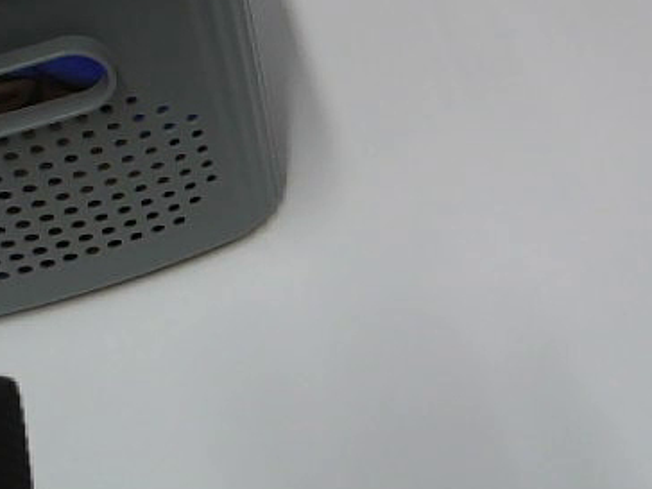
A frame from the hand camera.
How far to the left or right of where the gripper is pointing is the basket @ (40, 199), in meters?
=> Approximately 0.139 meters left.
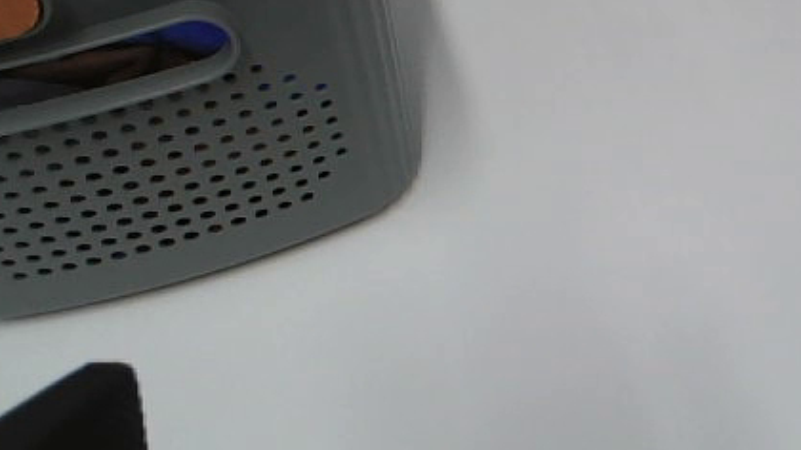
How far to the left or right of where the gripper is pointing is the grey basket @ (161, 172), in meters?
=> Approximately 0.138 meters left.
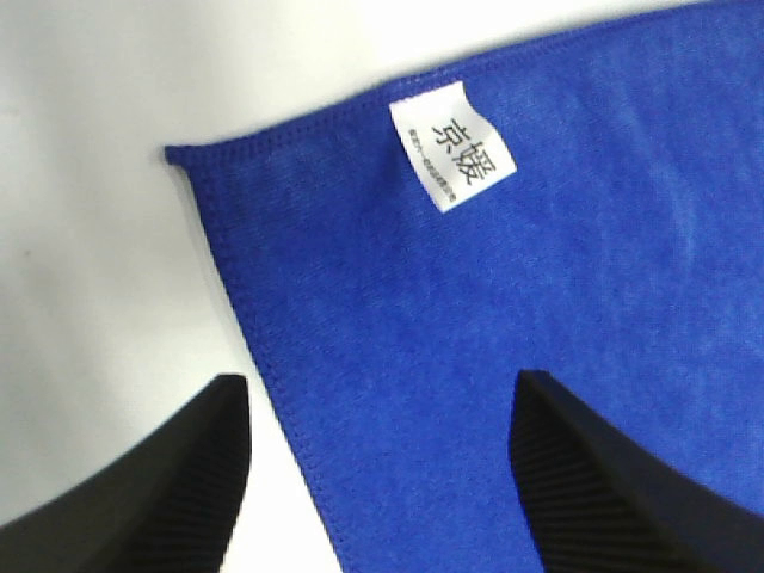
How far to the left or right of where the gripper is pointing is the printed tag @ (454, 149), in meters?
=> Approximately 0.022 meters right.
